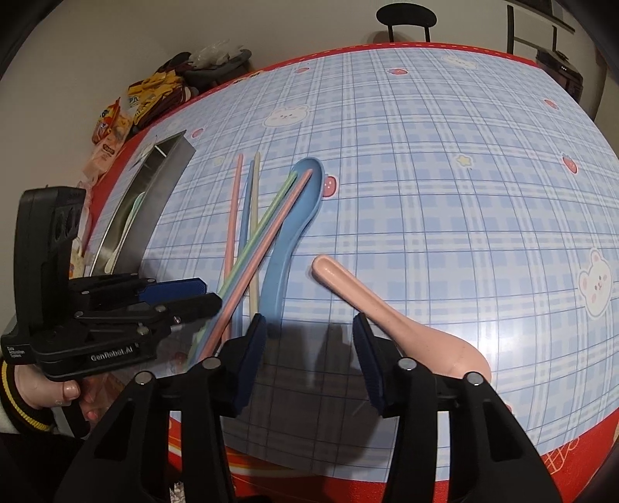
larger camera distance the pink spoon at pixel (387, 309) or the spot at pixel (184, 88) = the spot at pixel (184, 88)
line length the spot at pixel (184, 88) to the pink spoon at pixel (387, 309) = 105 centimeters
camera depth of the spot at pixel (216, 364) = 8 centimeters
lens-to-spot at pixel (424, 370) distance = 7 centimeters
